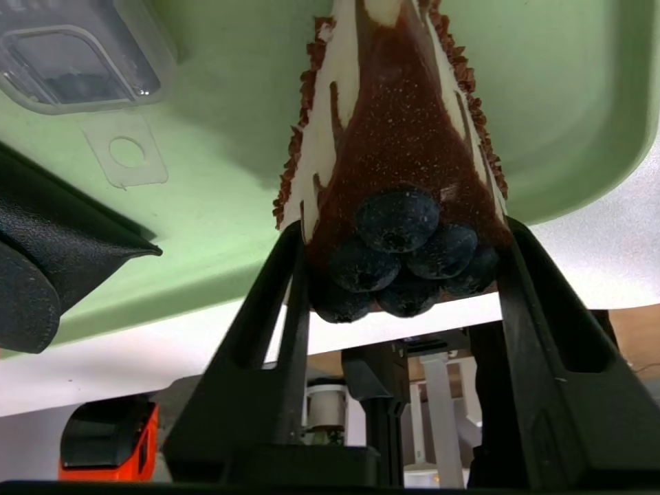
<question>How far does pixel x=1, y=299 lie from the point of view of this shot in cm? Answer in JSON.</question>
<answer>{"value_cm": 15.7}</answer>
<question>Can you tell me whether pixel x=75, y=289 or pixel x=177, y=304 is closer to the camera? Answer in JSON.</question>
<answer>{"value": "pixel x=75, y=289"}</answer>
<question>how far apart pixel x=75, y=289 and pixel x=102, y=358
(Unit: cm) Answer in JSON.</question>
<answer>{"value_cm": 21.2}</answer>
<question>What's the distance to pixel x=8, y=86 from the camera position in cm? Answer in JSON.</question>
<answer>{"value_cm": 10.2}</answer>
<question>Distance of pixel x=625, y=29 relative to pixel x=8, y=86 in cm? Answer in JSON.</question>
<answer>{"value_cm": 13.9}</answer>
